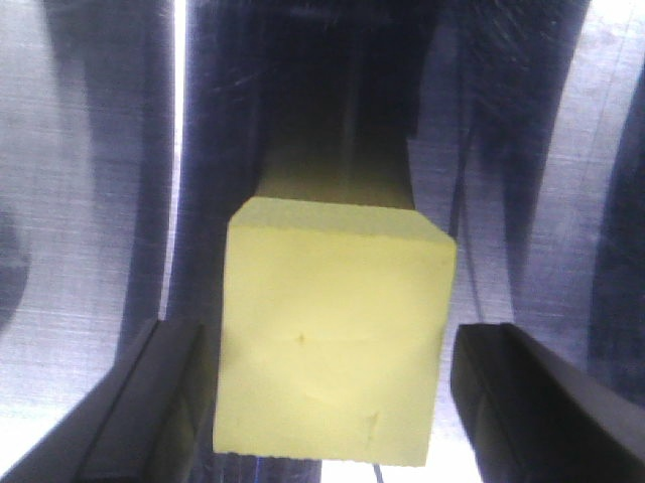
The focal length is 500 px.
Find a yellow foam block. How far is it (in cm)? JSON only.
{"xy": [337, 289], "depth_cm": 12.3}
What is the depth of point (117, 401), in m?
0.081
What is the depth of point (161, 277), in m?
0.181
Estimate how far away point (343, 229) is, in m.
0.124
